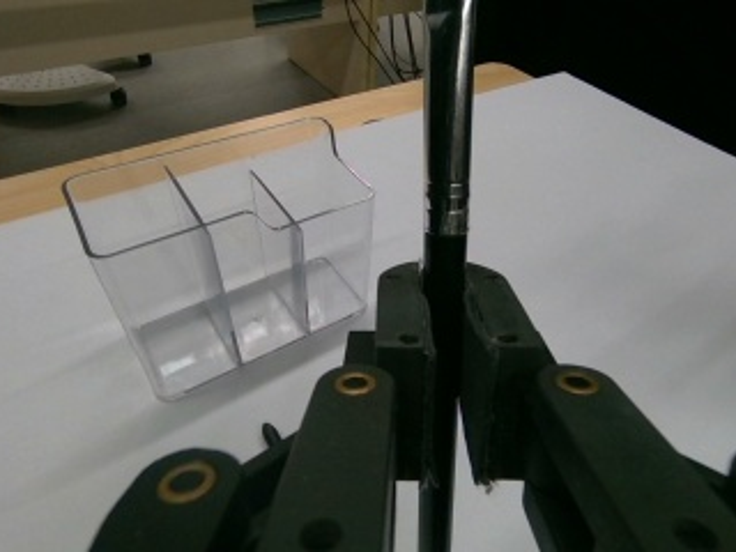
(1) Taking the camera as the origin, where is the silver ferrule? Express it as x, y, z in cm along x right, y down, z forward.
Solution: 1.0, -3.0, 6.7
